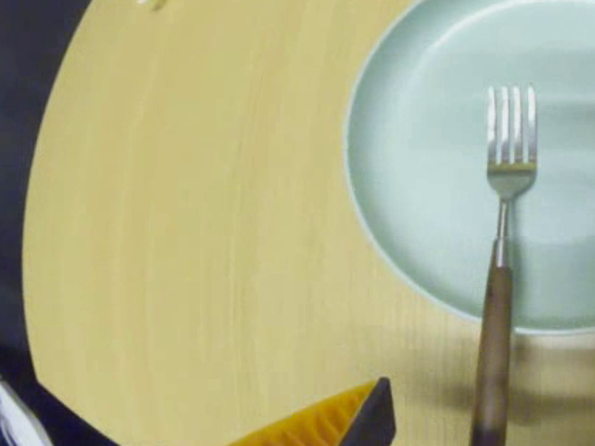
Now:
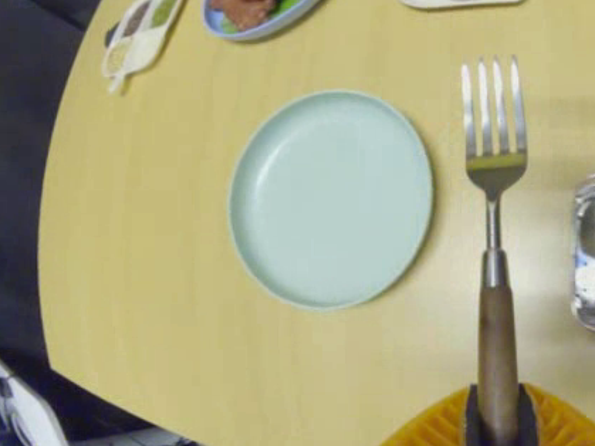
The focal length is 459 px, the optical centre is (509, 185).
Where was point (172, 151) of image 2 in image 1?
[227, 65]
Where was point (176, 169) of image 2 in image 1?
[232, 91]
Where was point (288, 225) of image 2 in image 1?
[468, 171]
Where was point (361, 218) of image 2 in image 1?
out of view
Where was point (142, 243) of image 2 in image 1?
[162, 209]
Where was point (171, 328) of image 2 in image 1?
[204, 353]
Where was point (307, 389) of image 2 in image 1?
out of view
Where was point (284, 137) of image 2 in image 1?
[456, 25]
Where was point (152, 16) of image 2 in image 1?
out of view
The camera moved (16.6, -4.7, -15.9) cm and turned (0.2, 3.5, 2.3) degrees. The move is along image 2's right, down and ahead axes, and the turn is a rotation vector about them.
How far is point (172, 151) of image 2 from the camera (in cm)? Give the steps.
In image 1: (227, 65)
Lens distortion: too large to triangulate
Depth by eye ≈ 43.3 cm
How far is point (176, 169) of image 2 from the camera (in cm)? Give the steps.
In image 1: (232, 91)
Lens distortion: too large to triangulate
Depth by eye ≈ 42.4 cm
